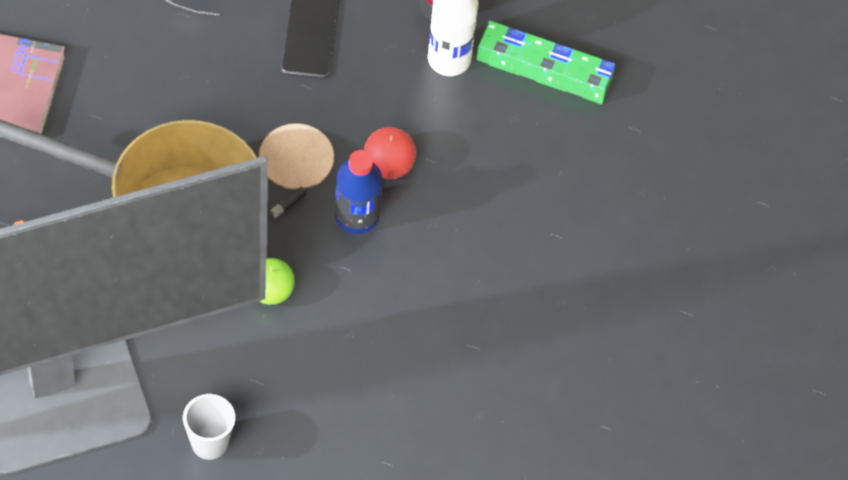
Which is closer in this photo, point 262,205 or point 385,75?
point 262,205

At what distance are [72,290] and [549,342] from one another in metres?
0.687

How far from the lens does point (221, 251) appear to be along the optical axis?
3551mm

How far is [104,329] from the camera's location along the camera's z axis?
362.2 centimetres

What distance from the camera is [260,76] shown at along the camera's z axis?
4.014 metres

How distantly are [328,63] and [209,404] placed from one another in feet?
1.900

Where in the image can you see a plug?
(288,201)

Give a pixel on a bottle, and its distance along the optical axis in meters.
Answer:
(358, 194), 3.809 meters

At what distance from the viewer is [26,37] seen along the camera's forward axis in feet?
13.204

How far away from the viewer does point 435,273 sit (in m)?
3.877

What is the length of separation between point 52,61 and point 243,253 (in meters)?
0.559

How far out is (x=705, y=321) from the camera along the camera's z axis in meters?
3.864

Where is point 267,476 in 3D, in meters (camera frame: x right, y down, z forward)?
(-0.203, 0.307, 3.719)

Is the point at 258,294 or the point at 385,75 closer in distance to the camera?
the point at 258,294

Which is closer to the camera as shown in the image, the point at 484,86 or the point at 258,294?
the point at 258,294

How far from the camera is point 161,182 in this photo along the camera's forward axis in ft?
12.856

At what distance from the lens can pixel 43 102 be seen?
3942 millimetres

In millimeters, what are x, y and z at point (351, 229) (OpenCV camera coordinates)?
(-98, -14, 3891)

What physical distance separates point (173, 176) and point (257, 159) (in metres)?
0.546
